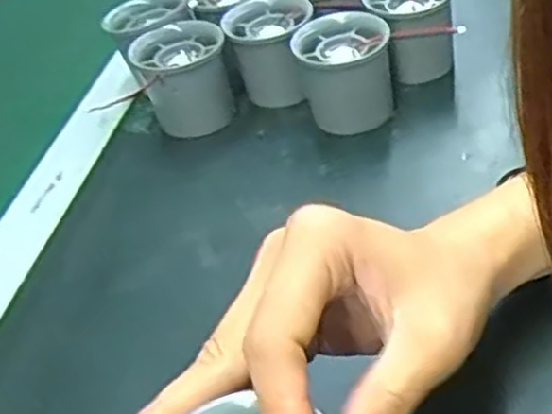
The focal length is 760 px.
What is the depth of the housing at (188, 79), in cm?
46.3
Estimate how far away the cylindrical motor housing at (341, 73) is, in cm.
44.4
